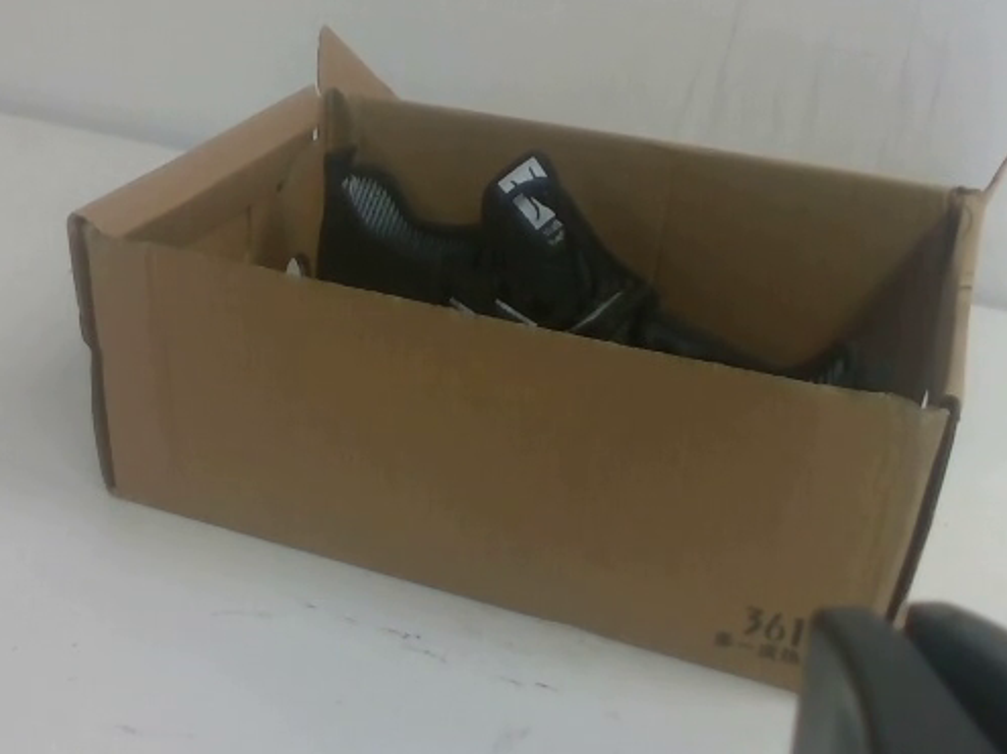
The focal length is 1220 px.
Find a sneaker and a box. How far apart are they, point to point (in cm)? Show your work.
Sneaker: at (470, 265), depth ~ 55.9 cm
Box: at (501, 470), depth ~ 44.5 cm
Gap in the image plane ~ 9.4 cm
Depth gap = 55.9 - 44.5 = 11.4 cm
Straight-line distance = sqrt(gap in the image plane**2 + depth gap**2) = sqrt(9.4**2 + 11.4**2) = 14.8 cm
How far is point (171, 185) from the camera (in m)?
0.52
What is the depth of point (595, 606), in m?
0.46
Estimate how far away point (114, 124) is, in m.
0.94
